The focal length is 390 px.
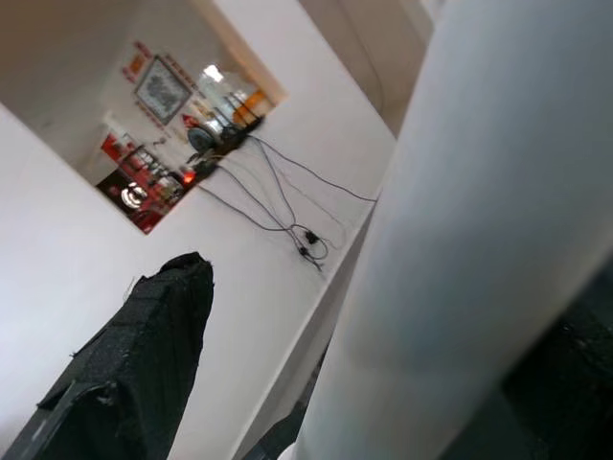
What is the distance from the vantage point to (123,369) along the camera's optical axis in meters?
0.06

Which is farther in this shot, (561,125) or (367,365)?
(367,365)

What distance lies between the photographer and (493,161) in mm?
49

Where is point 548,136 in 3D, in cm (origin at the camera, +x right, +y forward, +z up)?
(2.9, 4.6, 1.1)

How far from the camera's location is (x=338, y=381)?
0.241ft

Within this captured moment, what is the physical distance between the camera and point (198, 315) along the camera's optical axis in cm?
8.8

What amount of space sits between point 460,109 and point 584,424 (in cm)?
5.5

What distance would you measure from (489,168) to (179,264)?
73mm

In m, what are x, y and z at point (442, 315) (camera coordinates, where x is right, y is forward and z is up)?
(0.020, 0.058, -0.013)

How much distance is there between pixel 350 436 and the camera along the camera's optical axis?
7.3cm

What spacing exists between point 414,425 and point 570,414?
24 mm

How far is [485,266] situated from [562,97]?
2.3 cm

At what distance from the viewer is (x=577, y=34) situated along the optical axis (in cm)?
5.1

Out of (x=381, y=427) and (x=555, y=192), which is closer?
(x=555, y=192)

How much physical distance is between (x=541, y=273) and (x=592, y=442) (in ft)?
0.13

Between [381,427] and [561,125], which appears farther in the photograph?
[381,427]

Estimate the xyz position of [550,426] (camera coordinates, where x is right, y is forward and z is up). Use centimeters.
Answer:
(4.0, 6.3, -3.3)

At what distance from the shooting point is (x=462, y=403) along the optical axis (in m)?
0.07

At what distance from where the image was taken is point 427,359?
0.06 m

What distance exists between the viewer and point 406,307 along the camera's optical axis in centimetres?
6.0
